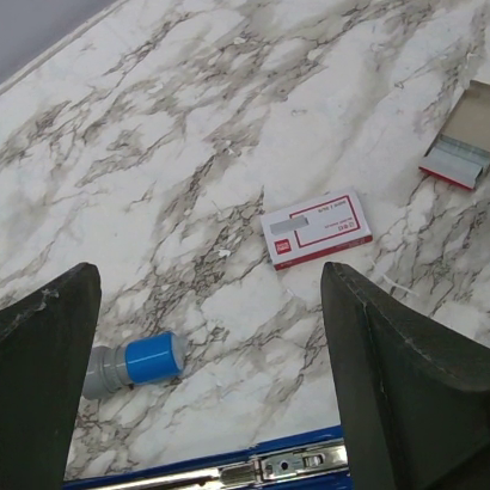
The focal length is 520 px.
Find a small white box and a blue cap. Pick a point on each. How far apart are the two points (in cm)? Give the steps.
Small white box: at (316, 227), depth ≈ 35.0 cm
Blue cap: at (153, 355), depth ≈ 32.3 cm
Difference across the image ≈ 13.2 cm
Depth difference = 35.0 - 32.3 = 2.7 cm
Distance = √(difference across the image² + depth difference²) = √(13.2² + 2.7²) = 13.5 cm
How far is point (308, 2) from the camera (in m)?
0.46
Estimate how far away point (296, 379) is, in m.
0.32
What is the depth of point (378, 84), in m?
0.40
